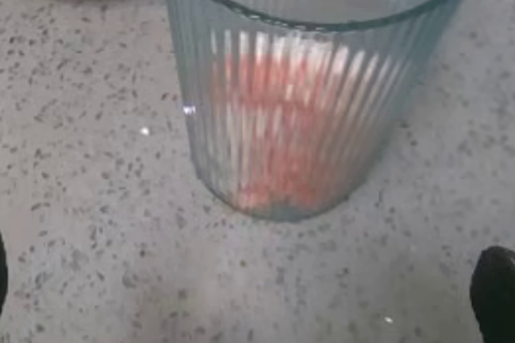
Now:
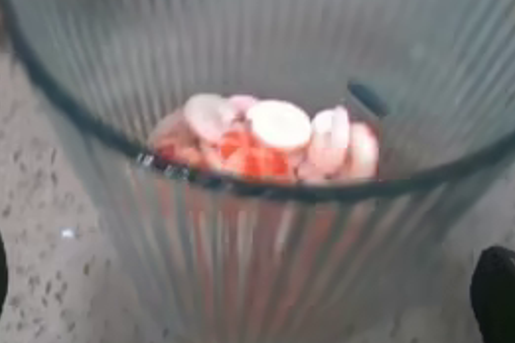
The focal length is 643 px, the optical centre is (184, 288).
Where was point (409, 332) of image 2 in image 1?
[388, 204]
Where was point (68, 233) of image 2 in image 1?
[144, 131]
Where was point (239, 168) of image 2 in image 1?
[273, 79]
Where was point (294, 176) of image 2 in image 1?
[311, 86]
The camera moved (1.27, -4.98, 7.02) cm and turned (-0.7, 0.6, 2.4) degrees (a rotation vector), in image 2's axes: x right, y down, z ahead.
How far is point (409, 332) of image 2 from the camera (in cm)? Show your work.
Same point in image 1: (388, 204)
Lens distortion: small
Corrected for the turn = (388, 204) rotated by (0.7, -0.6, -2.4) degrees = (377, 188)
Shift in y = 188 - 332 = -144 px
Pixels from centre = 188 - 288 = -100 px
Depth = (focal length * move down - pixels from centre * move ahead) / shift = (643 * (-4.98) - (-100) * 7.02) / (-144) = (-3202.14 - (-702)) / (-144) = -2500.14 / (-144) = 17.4 cm
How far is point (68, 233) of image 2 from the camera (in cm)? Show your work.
Same point in image 1: (144, 131)
Lens distortion: small
Corrected for the turn = (144, 131) rotated by (0.7, -0.6, -2.4) degrees = (130, 124)
Shift in y = 124 - 233 = -109 px
Pixels from centre = 124 - 288 = -164 px
Depth = (focal length * move down - pixels from centre * move ahead) / shift = (643 * (-4.98) - (-164) * 7.02) / (-109) = (-3202.14 - (-1151.28)) / (-109) = -2050.86 / (-109) = 18.8 cm
